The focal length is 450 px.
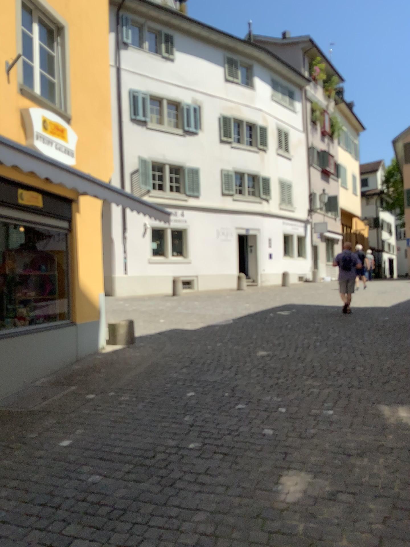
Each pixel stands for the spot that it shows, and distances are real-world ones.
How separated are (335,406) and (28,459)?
285 centimetres

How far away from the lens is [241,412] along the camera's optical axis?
14.4 ft

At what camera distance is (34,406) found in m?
5.00

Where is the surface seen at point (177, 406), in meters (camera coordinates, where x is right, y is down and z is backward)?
(-0.30, 1.39, -4.67)

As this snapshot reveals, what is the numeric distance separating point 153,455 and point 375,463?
167 cm

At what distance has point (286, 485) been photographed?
300cm

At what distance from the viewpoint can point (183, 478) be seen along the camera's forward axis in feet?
10.3

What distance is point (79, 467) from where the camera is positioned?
340 cm

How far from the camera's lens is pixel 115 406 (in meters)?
4.80

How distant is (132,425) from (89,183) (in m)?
2.33

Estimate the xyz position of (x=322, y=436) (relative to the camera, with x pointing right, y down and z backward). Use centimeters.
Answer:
(97, 137, -375)

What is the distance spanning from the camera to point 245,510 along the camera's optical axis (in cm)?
272

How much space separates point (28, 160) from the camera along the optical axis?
3422 millimetres

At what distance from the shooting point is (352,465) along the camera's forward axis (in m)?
3.21

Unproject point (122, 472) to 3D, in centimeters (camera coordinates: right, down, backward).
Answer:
(-62, 147, -330)
